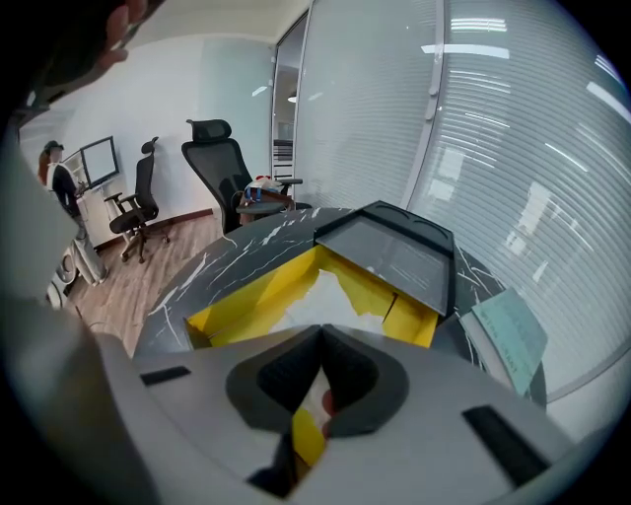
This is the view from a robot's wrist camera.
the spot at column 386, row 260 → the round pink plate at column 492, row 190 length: Can't see any round pink plate
lid in frame: Yes
box position in the image: column 242, row 301
